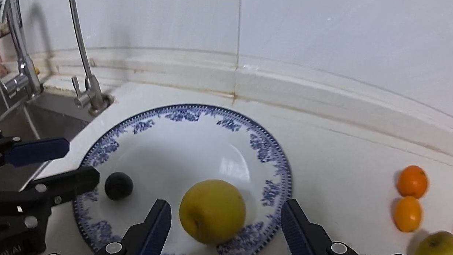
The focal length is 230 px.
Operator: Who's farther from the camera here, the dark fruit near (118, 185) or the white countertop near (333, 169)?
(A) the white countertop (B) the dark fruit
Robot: A
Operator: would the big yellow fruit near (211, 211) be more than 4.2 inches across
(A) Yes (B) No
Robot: B
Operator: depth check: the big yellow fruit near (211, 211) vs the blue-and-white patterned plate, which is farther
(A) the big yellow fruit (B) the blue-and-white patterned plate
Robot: B
